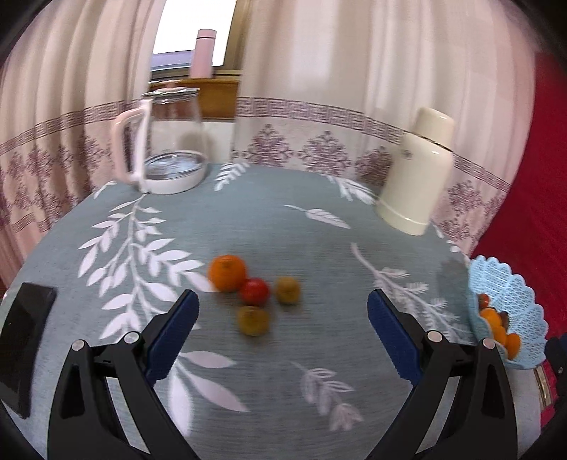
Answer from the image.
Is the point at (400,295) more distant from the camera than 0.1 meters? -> yes
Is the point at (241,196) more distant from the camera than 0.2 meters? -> yes
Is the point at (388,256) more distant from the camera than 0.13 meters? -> yes
